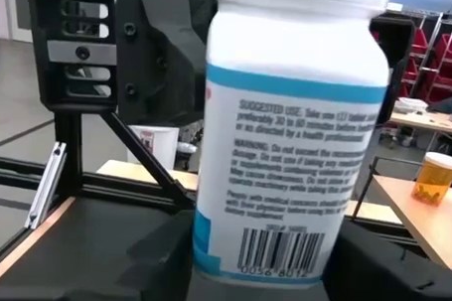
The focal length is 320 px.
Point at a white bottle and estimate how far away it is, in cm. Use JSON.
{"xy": [297, 70], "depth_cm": 6.3}
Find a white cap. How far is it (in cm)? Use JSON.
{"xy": [439, 159], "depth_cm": 44.1}
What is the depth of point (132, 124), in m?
0.15
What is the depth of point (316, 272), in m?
0.08
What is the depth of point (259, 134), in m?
0.07
